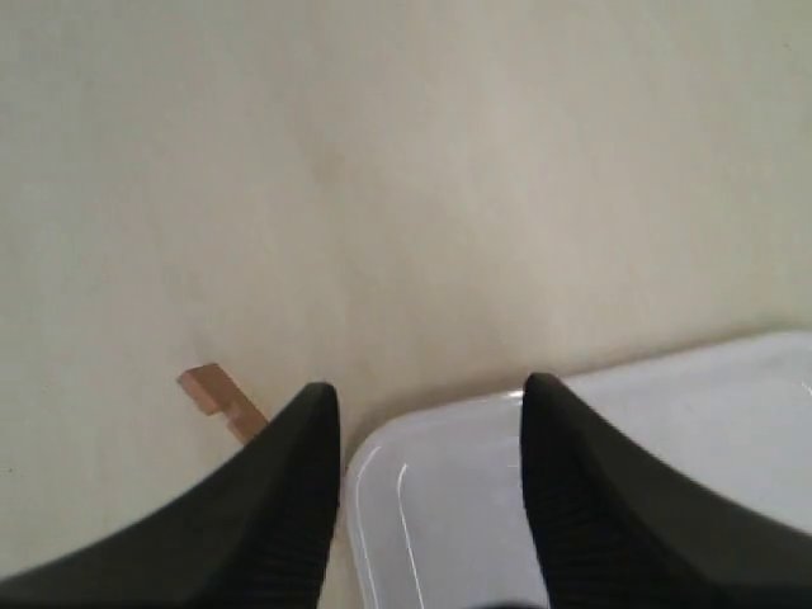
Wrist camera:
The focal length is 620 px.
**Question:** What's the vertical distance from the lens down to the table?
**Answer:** approximately 9.5 inches

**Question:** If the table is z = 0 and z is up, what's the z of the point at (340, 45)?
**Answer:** approximately 0.0 inches

